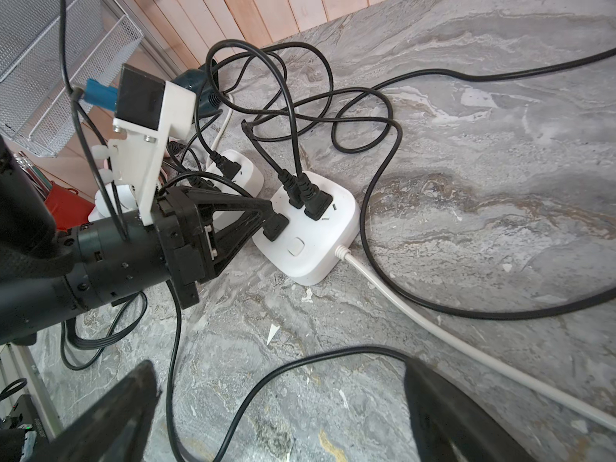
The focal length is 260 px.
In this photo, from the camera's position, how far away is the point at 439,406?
0.084 metres

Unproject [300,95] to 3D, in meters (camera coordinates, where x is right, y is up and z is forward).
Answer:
(-0.014, 0.201, 0.410)

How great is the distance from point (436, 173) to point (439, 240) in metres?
0.064

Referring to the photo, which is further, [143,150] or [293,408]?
[293,408]

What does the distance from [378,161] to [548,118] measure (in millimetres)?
136

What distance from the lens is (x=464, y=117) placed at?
0.886 feet

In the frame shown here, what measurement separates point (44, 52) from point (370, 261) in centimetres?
68.5

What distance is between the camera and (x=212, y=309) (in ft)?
0.990

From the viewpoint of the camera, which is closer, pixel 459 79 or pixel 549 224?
pixel 549 224

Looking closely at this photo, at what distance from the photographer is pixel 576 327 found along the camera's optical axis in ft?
0.579

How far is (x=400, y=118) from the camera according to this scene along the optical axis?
0.996 feet

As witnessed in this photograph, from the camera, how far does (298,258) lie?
24.5 centimetres

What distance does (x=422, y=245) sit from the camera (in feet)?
0.767

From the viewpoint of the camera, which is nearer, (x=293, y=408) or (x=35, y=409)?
(x=293, y=408)

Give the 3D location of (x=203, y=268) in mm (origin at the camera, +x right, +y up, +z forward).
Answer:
(-75, -25, 177)

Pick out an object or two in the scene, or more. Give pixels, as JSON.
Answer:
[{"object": "loose black cord", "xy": [248, 400]}, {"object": "white cable", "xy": [445, 335]}]

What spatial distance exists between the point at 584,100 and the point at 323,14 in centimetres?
42.8

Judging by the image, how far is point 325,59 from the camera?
1.253ft
